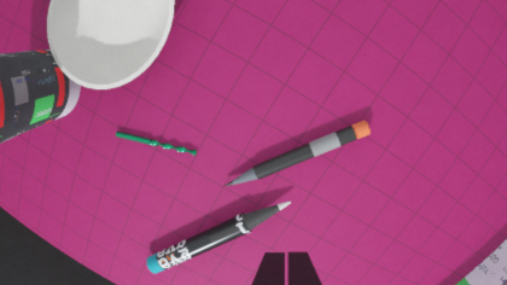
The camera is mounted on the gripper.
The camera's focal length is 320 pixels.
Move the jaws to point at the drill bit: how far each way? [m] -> Left by 0.094 m, then up by 0.004 m.
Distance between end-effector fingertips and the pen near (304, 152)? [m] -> 0.120 m.
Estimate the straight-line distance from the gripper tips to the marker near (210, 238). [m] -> 0.143 m.
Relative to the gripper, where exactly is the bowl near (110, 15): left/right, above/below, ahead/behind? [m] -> Left by 0.121 m, then up by 0.098 m, then forward by 0.123 m.
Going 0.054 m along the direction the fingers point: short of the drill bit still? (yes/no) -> Yes.
